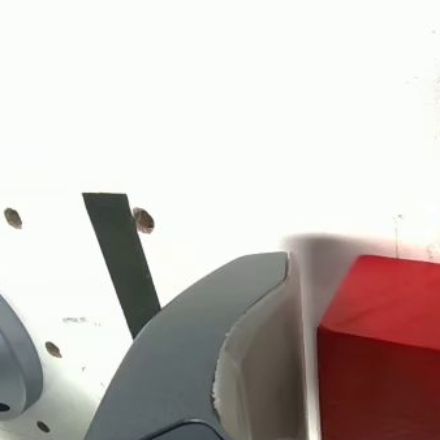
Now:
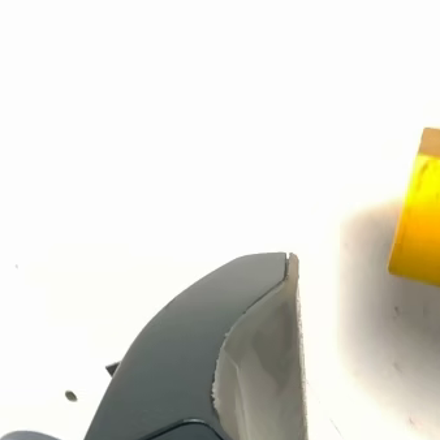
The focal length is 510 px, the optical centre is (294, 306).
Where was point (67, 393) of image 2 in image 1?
[7, 212]
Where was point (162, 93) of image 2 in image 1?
out of view
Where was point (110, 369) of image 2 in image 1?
[88, 198]
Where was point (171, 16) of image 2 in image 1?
out of view
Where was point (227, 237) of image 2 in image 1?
[400, 37]
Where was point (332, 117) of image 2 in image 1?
out of view
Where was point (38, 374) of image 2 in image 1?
out of view
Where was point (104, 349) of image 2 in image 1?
[89, 164]
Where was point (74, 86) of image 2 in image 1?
out of view
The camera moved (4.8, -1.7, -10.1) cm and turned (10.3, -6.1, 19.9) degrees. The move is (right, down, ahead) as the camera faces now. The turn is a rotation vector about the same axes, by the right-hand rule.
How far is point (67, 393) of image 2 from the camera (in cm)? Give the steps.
In image 1: (7, 212)
Lens distortion: small
With the camera's turn undone = (7, 212) rotated by (-10.3, 6.1, -19.9) degrees = (75, 394)
Disparity in x = 75 − 67 = 8 px, too small to triangulate
Depth by eye ≈ 31.2 cm
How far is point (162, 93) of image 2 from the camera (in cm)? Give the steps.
In image 1: out of view, so can't triangulate
Depth by eye ≈ 20.2 cm
